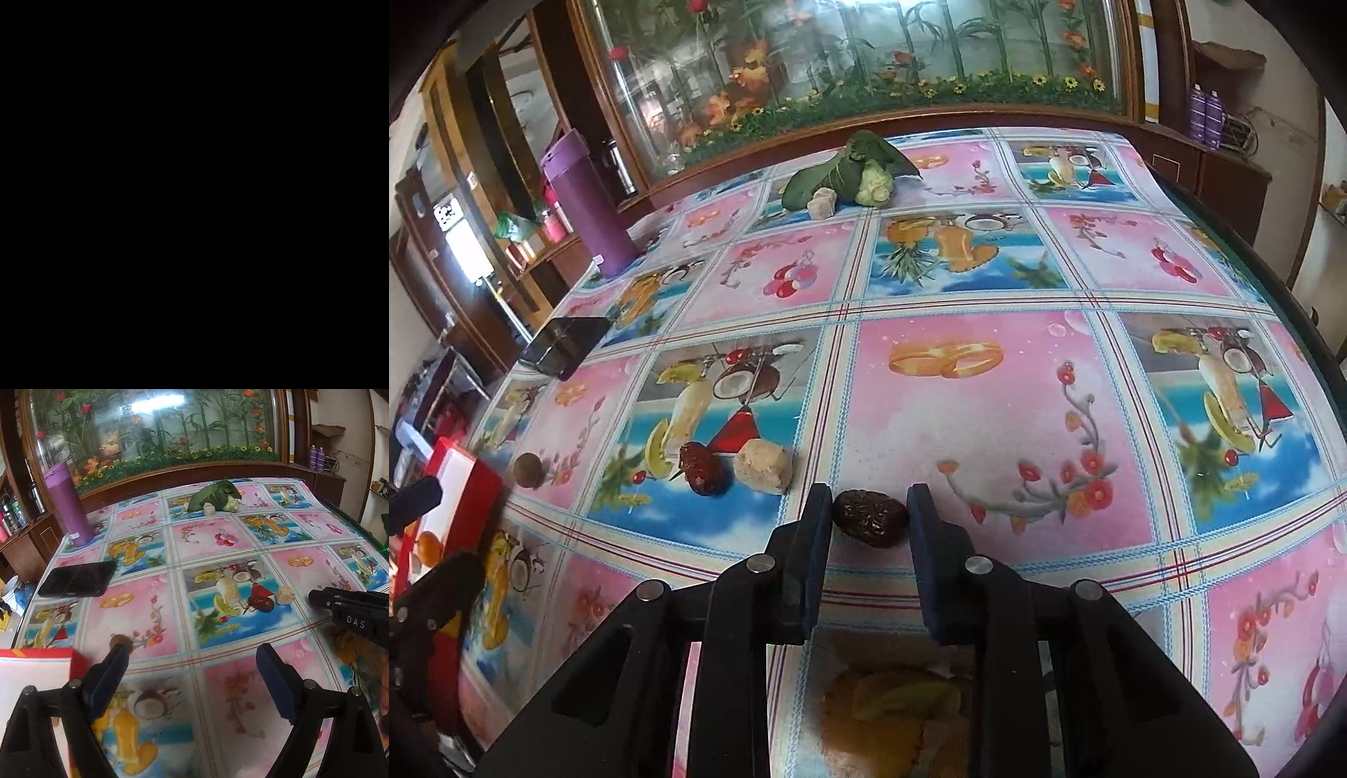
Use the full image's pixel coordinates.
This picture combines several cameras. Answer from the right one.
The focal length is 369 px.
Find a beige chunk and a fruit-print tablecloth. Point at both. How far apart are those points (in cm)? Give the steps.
Beige chunk: at (765, 467), depth ≈ 13.4 cm
Fruit-print tablecloth: at (988, 407), depth ≈ 14.9 cm
Difference across the image ≈ 9.2 cm
Depth difference = 14.9 − 13.4 = 1.5 cm
Distance = √(difference across the image² + depth difference²) = √(9.2² + 1.5²) = 9.3 cm
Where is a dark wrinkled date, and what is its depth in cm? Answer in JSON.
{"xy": [871, 519], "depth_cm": 11.7}
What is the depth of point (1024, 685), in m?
0.04
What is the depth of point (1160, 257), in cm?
19.3
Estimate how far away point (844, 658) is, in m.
0.10
